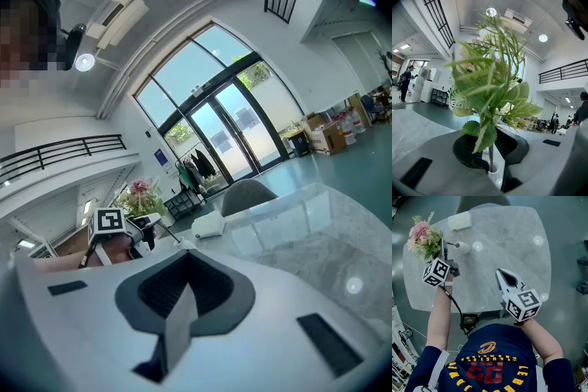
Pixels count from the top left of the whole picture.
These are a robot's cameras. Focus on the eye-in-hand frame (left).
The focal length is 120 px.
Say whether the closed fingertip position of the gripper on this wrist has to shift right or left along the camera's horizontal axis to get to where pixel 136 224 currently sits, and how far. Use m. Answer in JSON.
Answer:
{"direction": "left", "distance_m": 0.135}

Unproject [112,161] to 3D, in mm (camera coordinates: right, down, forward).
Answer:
(-2324, -971, 2680)

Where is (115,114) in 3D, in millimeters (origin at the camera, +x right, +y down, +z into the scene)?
(-2937, -3041, 3172)

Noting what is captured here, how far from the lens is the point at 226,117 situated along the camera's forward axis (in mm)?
2584

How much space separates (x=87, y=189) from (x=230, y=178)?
14.891ft

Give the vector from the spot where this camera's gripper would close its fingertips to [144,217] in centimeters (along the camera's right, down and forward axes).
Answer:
(-12.5, 0.8, 18.2)

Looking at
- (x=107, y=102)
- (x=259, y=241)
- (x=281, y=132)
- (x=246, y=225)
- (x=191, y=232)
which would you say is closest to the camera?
(x=259, y=241)

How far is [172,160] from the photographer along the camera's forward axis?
127.54 inches

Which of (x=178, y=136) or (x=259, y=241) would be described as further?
(x=178, y=136)

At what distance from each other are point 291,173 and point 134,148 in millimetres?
4470

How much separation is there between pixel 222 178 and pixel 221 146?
2.916 feet

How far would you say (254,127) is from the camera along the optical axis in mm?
2463

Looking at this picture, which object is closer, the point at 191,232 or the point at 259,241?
the point at 259,241

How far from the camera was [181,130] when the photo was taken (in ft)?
10.157

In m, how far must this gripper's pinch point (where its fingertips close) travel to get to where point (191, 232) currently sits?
0.555

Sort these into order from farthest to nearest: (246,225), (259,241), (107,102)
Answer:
(107,102) → (246,225) → (259,241)

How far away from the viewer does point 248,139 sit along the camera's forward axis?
2.640 meters

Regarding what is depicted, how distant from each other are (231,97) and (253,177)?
2174mm

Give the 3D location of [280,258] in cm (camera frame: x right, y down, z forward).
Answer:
(20.1, 14.7, 22.2)

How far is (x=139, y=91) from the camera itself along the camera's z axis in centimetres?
286.7

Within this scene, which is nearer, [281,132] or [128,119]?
[281,132]

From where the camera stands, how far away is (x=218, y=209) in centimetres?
267.5

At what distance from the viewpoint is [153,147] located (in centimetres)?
327.0

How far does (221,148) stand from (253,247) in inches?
120.73

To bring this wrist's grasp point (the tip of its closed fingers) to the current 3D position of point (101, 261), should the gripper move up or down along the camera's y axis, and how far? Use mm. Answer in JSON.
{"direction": "down", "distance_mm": 77}

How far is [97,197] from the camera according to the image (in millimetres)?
3930

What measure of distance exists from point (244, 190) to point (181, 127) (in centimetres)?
313.2
